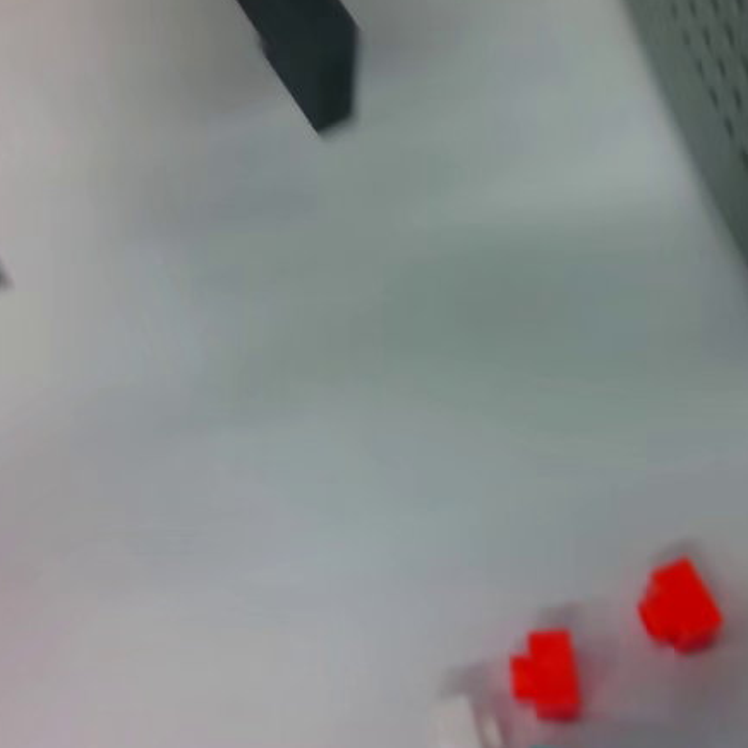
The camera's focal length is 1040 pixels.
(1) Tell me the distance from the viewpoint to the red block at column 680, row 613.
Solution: 0.235 m
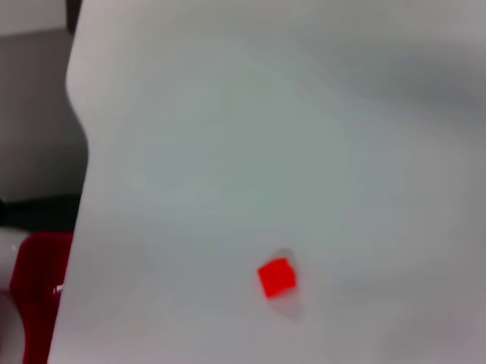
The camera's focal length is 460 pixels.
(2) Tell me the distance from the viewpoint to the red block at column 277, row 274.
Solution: 0.246 m
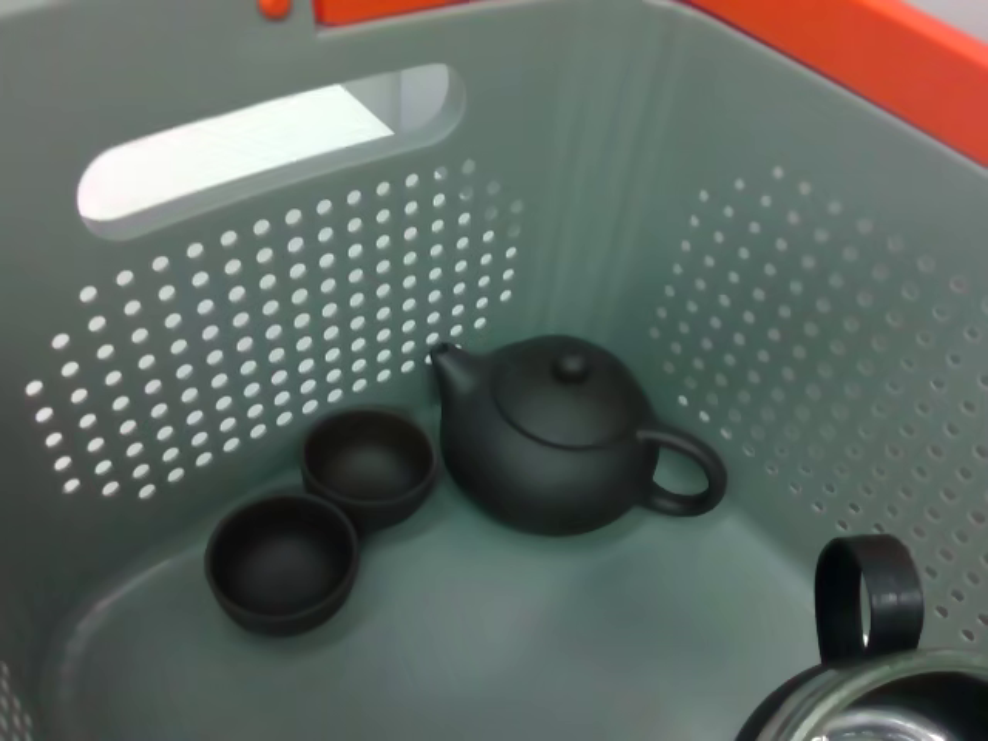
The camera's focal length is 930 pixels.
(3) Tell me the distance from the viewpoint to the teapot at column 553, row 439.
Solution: 0.327 m
